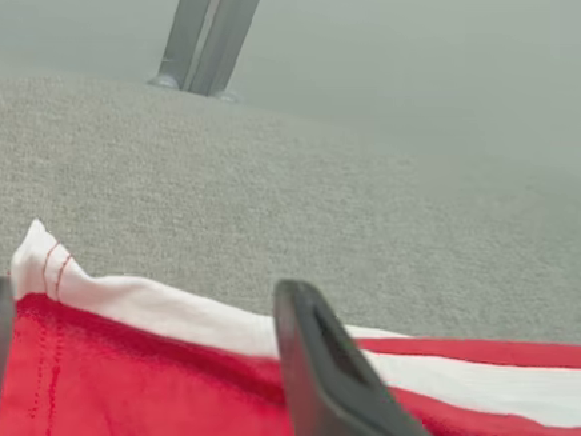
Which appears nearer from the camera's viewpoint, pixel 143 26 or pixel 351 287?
pixel 351 287

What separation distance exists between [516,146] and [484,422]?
702 mm

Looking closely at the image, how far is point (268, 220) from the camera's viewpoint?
0.299m

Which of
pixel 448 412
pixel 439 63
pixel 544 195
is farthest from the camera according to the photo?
pixel 439 63

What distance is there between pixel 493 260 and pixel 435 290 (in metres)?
0.057

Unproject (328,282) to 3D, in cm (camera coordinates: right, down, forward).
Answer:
(1.5, 2.6, 27.9)

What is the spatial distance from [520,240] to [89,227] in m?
0.236

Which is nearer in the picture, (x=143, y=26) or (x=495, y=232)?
(x=495, y=232)

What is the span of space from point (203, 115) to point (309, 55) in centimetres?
37.6

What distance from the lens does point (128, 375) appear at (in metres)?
0.192

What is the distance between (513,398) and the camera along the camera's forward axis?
9.70 inches

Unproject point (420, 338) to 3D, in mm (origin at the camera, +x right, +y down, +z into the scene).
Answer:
(49, 47, 269)

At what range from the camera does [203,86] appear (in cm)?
72.1

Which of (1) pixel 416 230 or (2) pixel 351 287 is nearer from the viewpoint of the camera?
(2) pixel 351 287

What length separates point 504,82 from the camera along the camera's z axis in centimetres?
81.9

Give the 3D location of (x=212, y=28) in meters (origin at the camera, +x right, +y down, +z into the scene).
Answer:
(-0.081, -0.196, 0.685)

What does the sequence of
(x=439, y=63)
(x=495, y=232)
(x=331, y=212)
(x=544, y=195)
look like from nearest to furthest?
(x=331, y=212) < (x=495, y=232) < (x=544, y=195) < (x=439, y=63)

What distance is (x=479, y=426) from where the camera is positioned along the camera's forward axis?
22.2 cm

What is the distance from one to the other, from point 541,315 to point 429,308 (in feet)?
0.207

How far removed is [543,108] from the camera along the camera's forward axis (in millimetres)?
860

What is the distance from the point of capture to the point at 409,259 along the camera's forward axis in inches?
12.52

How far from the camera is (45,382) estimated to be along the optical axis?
0.178 metres

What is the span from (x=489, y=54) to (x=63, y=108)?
1.910ft
